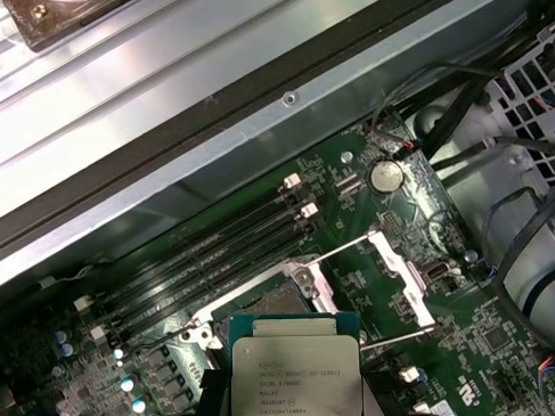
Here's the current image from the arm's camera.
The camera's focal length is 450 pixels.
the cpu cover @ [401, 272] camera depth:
0.239 meters
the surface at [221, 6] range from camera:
0.310 meters
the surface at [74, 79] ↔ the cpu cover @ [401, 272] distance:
0.250 meters
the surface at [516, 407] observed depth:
0.281 meters
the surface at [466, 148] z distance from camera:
0.309 meters
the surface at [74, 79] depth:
0.308 meters
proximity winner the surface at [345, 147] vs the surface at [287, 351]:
The surface at [287, 351]
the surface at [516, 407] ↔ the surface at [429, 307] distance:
0.082 meters
